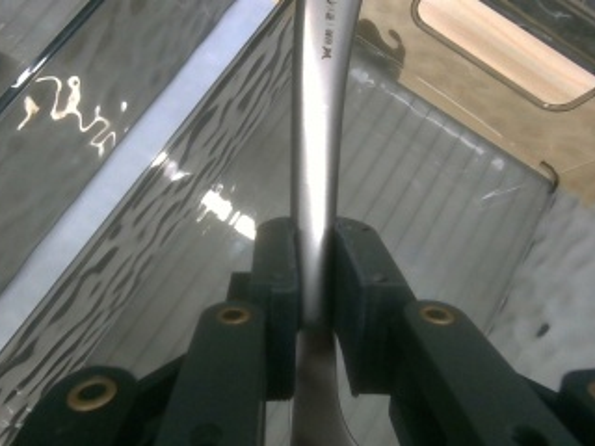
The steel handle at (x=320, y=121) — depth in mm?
about 87 mm
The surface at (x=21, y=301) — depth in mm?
about 168 mm
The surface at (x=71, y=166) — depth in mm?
about 158 mm
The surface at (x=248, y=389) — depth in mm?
about 50 mm
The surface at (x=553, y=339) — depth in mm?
about 158 mm
